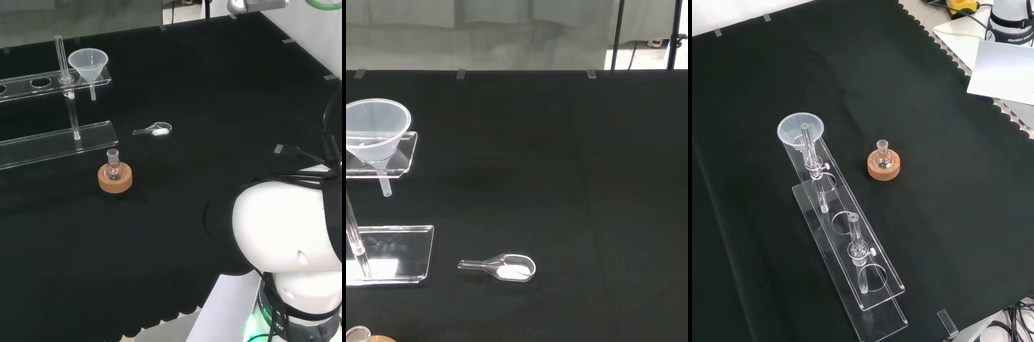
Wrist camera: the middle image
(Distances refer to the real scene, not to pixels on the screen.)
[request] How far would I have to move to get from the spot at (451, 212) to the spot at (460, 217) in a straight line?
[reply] 1.9 cm
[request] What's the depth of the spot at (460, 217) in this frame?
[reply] 68.2 cm
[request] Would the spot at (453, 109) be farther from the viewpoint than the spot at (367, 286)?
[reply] yes
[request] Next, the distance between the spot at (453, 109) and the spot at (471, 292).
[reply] 45.4 cm
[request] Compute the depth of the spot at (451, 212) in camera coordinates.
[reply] 68.9 cm
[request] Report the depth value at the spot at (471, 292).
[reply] 57.8 cm
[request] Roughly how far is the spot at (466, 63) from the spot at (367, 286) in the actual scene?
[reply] 99.8 cm
